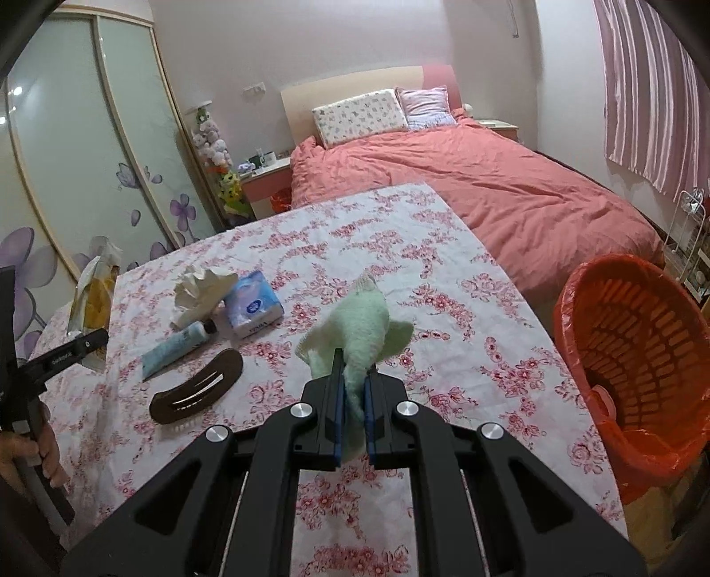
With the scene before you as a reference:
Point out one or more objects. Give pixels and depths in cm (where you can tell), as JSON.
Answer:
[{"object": "green cloth", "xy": [364, 328], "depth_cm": 11.1}, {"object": "orange bin", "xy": [621, 350]}]

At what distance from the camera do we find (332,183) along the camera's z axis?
1.236 metres

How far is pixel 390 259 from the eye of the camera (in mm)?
300

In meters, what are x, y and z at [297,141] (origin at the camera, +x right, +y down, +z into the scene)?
(-0.465, -1.186, 1.952)

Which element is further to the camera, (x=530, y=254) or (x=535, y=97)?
(x=535, y=97)

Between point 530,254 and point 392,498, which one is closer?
point 392,498

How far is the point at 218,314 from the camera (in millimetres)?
290

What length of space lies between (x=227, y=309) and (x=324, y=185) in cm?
110.3

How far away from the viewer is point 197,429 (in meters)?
0.185

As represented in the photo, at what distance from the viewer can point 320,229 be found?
38.2cm

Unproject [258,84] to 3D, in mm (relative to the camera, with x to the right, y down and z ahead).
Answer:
(-780, -1649, 1668)

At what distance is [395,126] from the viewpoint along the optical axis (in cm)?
180.6

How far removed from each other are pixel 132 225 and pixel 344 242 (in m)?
1.494

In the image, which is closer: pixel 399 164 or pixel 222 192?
pixel 399 164

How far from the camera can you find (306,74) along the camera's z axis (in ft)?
5.543

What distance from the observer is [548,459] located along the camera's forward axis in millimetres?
121

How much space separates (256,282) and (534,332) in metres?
0.277

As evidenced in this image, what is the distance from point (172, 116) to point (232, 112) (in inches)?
21.17
